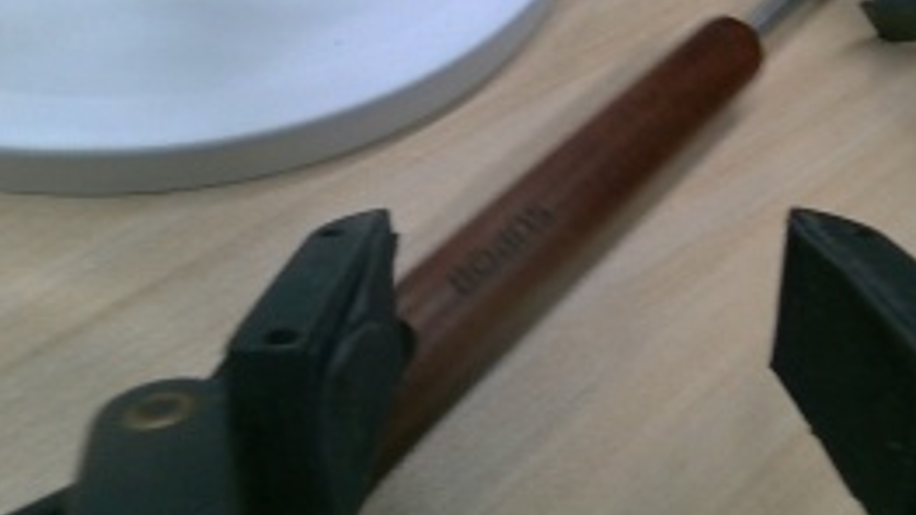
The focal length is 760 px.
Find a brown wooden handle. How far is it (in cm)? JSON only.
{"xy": [485, 280], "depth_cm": 12.3}
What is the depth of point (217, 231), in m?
0.127
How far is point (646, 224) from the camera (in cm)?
14.6
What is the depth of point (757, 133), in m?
0.164
